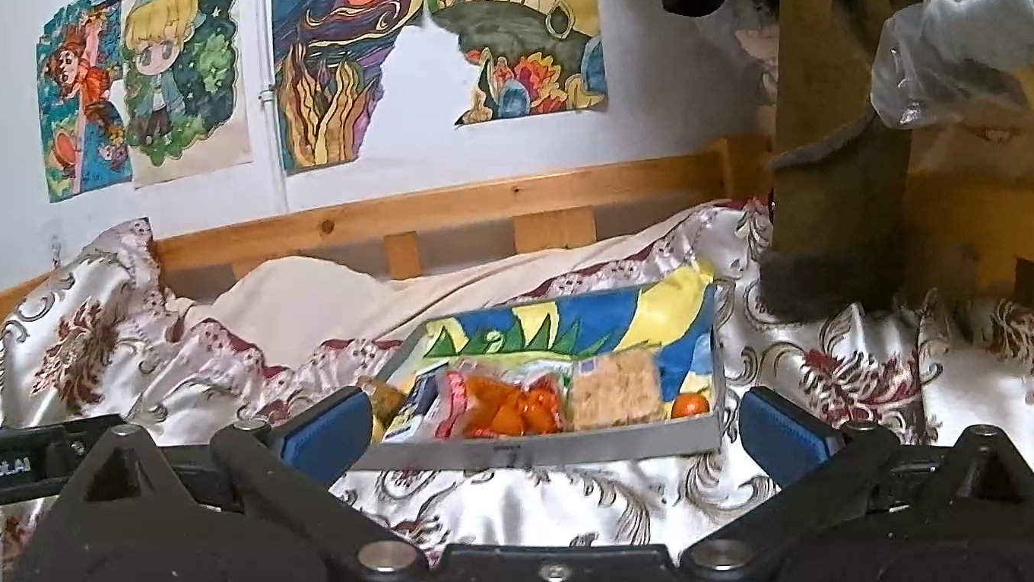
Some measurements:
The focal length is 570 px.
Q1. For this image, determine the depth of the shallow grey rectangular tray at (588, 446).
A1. 421mm

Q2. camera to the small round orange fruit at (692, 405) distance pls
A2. 418mm

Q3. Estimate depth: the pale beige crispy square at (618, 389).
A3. 462mm

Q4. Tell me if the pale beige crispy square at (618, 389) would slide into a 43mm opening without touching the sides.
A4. nope

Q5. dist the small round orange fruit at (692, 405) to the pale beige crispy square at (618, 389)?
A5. 69mm

